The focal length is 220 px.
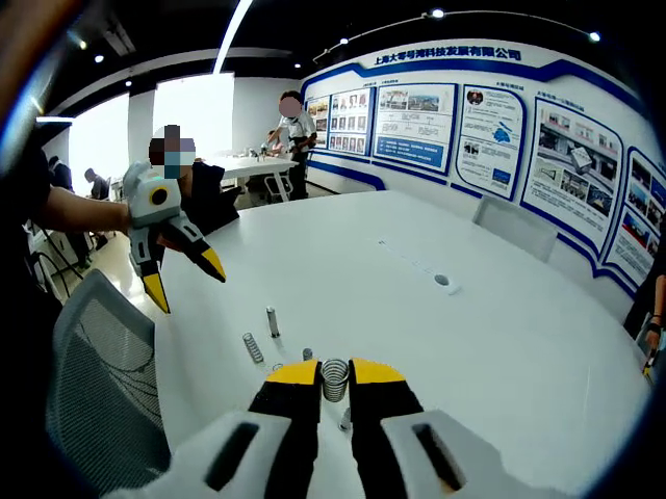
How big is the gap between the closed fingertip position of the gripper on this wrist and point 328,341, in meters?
0.207

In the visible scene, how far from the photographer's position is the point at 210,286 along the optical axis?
40.5cm

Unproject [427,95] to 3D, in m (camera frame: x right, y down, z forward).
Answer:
(0.994, -1.791, 1.781)

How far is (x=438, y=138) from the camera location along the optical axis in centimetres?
191.1

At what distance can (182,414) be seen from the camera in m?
0.174

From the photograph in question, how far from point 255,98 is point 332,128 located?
6.142 ft

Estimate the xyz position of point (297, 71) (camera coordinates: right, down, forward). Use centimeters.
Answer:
(-87.4, -408.9, 347.0)

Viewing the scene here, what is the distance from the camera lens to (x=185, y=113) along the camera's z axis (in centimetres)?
272.7

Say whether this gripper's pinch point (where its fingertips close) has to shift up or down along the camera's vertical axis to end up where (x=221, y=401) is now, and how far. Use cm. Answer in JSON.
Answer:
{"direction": "down", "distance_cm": 12.4}

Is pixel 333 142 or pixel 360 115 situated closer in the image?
pixel 360 115

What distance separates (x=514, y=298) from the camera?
1.373ft

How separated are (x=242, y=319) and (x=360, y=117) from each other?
326.6 cm

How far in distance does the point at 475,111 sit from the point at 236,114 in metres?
4.078

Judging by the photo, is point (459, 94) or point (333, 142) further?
point (333, 142)

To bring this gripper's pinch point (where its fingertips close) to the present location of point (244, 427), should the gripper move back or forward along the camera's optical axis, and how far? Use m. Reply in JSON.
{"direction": "back", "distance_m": 0.080}

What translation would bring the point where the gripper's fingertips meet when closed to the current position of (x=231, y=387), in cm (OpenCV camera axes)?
(-14.4, 11.1, 10.5)

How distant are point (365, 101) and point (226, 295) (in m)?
3.225

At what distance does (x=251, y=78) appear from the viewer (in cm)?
310.4

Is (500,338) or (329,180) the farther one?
(329,180)

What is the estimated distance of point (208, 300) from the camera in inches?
14.52

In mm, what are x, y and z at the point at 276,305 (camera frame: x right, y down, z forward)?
(-109, 86, 380)

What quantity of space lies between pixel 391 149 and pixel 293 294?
2.660 meters

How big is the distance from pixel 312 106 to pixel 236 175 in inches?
112.61

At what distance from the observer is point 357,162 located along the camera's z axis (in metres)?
3.119

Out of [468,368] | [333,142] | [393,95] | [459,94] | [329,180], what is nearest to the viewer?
[468,368]

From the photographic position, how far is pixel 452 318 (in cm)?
36.9

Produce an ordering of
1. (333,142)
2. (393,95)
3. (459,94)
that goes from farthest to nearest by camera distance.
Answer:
(333,142), (393,95), (459,94)
